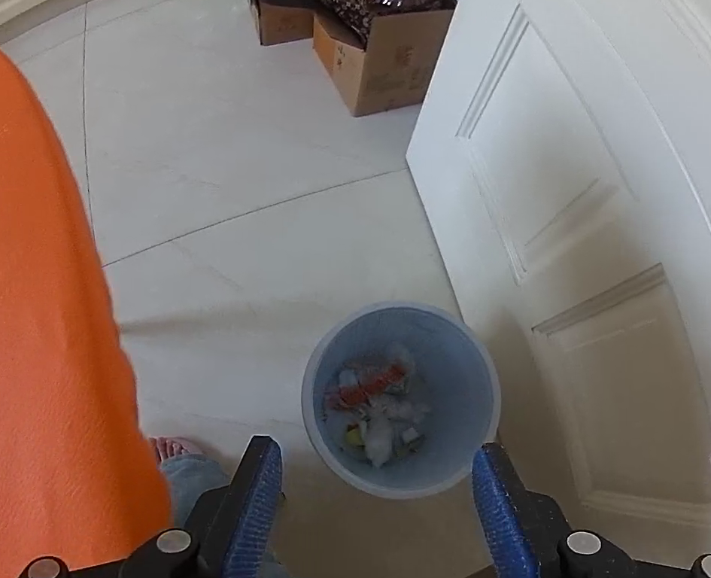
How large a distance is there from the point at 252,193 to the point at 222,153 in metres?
0.12

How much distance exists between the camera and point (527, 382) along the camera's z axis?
693 mm

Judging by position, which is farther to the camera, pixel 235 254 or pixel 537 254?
pixel 235 254

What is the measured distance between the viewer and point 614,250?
426mm

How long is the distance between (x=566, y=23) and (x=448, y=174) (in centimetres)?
42.3

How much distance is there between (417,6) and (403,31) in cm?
5.5

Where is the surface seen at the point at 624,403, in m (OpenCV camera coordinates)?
(0.296, 0.121, 0.456)

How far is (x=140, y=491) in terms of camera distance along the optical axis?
11.5cm

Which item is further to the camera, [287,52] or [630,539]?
[287,52]

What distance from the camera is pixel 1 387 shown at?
0.379 feet

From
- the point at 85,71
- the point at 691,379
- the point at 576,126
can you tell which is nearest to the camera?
the point at 691,379

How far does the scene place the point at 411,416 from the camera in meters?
0.78

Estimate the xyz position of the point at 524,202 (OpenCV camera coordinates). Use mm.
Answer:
(217, -116, 587)

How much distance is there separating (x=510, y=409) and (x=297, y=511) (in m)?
0.42

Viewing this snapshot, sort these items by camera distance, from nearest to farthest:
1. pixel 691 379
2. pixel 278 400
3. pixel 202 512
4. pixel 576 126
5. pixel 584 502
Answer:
pixel 202 512, pixel 691 379, pixel 576 126, pixel 584 502, pixel 278 400

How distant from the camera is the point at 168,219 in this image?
0.92m

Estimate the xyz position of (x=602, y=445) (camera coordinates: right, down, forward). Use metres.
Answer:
(0.308, 0.191, 0.514)

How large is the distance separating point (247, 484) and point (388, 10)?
2.829 feet

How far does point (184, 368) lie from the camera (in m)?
0.83

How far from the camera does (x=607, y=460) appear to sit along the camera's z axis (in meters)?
0.50

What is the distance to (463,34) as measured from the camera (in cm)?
60.0

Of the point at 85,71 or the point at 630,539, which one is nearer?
the point at 630,539

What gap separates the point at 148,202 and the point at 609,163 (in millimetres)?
863
